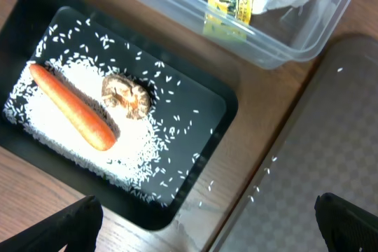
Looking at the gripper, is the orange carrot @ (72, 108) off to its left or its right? left
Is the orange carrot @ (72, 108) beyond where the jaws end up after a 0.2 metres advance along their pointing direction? no
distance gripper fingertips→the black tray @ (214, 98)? 21 centimetres
